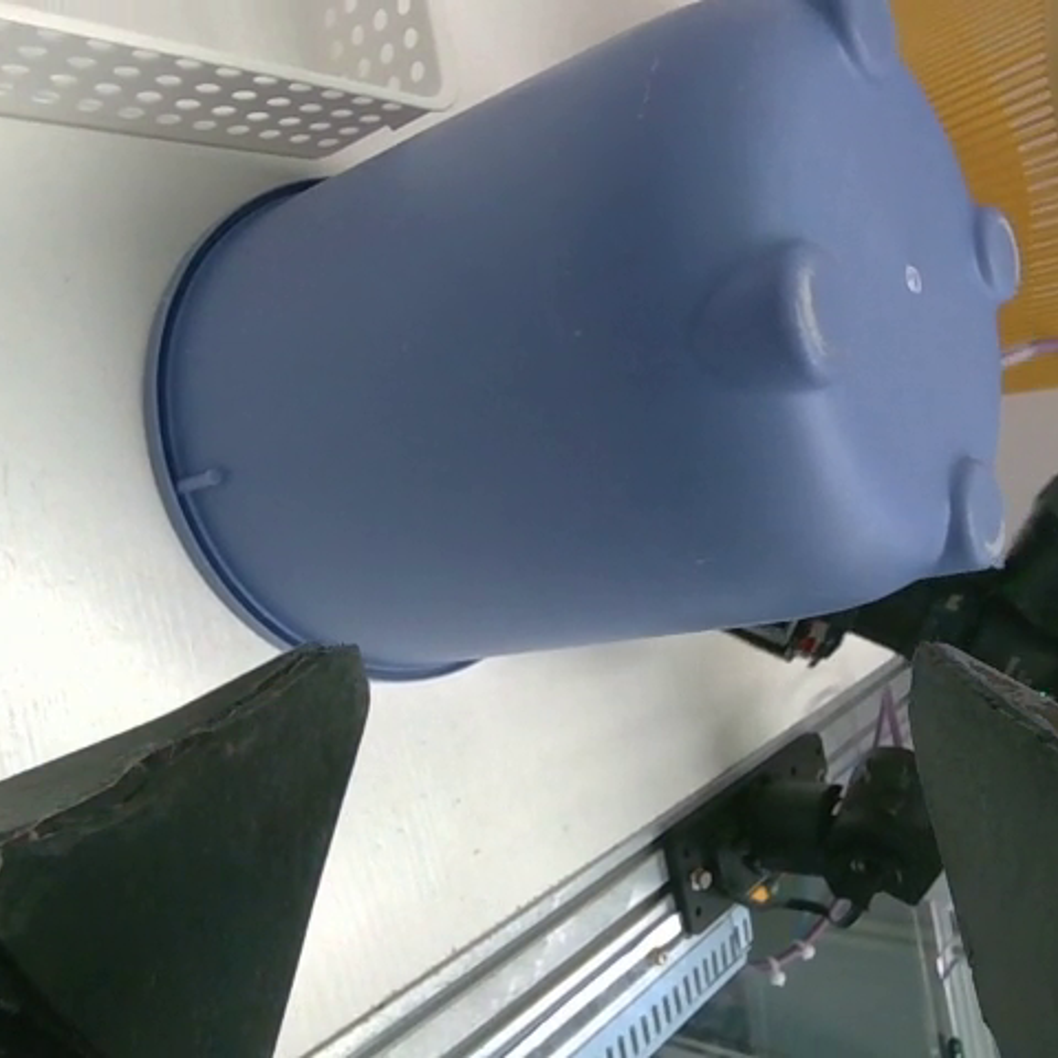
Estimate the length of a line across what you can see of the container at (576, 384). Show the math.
Physical span ≈ 33.7 cm
Edges: (152, 401), (1014, 268)
Span in pixels = √((1014 − 152)² + (401 − 268)²) = 872 px
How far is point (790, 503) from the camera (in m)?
0.26
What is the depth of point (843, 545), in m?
0.27
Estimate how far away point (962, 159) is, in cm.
45.9
